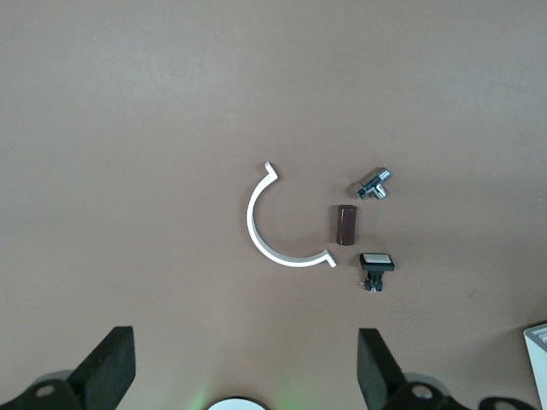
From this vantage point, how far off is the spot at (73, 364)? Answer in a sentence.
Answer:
The depth is 692 mm.
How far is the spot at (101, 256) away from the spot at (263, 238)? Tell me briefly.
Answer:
Estimated: 280 mm.
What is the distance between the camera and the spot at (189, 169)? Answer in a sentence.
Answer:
The camera is 608 mm from the spot at (189, 169).
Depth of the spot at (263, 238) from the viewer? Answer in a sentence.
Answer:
I'd say 631 mm.
